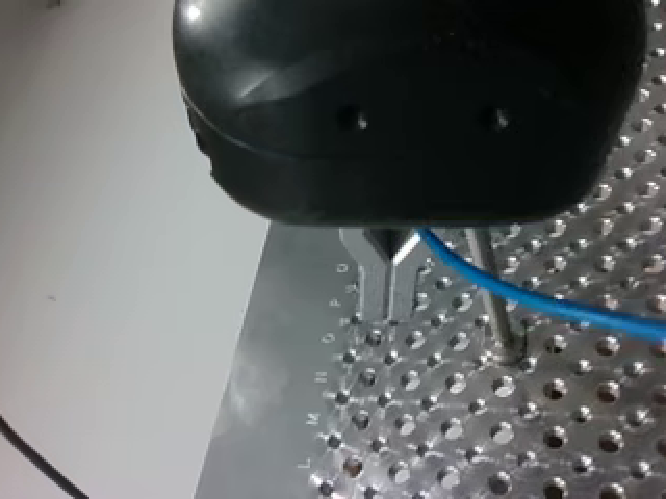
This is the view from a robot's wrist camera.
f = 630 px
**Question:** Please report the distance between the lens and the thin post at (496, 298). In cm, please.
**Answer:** ~24.6cm

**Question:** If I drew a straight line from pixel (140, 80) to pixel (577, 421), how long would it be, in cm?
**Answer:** ~164.6cm

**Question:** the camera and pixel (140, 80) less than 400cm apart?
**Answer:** yes

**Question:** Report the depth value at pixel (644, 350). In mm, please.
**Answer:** ~254mm

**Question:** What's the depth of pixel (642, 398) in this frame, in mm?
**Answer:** ~245mm

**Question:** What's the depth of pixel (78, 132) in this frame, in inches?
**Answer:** ~64.7in

